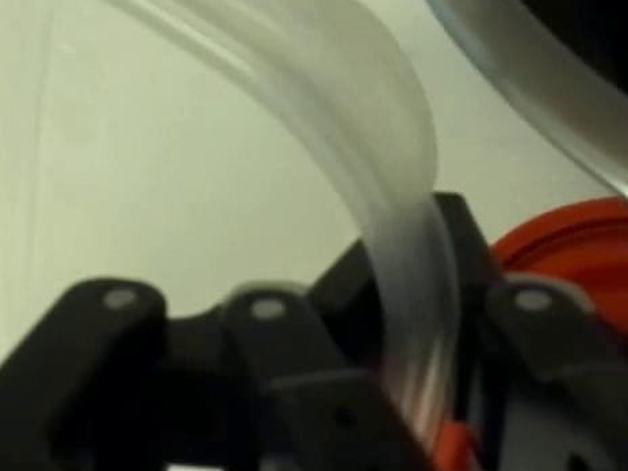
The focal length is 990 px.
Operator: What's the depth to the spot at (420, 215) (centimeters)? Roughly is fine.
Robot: It's 15 cm away.
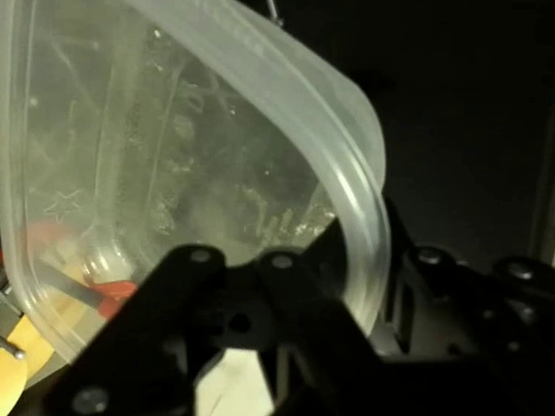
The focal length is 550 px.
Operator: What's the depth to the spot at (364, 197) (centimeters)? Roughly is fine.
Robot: It's 14 cm away.
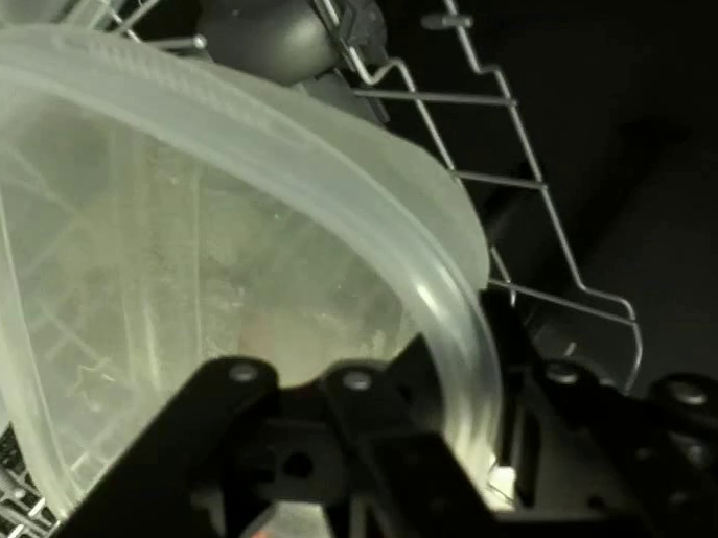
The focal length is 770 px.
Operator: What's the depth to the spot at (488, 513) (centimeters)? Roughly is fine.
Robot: It's 9 cm away.
